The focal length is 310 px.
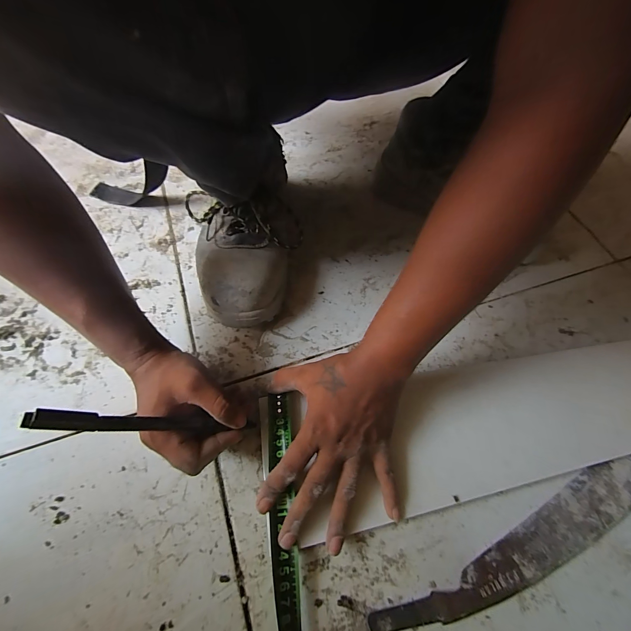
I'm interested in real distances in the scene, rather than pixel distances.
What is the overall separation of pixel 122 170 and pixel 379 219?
0.41m

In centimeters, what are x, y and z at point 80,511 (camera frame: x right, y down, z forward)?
(-20.7, 17.5, 27.7)

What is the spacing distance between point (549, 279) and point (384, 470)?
1.225 feet

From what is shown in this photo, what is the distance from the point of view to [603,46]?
14.5 centimetres

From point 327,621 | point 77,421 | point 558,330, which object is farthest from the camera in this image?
point 558,330

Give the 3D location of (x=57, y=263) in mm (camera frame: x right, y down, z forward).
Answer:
(-196, -39, 249)

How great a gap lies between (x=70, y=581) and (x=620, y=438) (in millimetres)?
540

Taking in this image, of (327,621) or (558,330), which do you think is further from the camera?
(558,330)

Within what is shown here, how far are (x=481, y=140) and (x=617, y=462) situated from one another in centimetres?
35.2

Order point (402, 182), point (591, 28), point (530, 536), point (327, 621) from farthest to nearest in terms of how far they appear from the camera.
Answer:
point (402, 182) > point (530, 536) > point (327, 621) > point (591, 28)

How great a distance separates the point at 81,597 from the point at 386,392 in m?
0.30

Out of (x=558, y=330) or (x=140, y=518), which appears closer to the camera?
(x=140, y=518)

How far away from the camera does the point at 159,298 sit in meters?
0.39

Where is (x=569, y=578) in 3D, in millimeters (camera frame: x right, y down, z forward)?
(225, 233, 250)

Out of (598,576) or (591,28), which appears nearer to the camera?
(591,28)

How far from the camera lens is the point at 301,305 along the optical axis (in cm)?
38.9

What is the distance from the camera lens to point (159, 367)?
0.866 ft

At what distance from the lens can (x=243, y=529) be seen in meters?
0.27

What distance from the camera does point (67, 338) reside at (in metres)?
0.36

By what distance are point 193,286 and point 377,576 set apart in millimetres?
365

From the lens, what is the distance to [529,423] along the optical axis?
321 mm

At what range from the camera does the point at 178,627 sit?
0.24 m

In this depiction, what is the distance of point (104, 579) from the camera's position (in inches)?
9.93
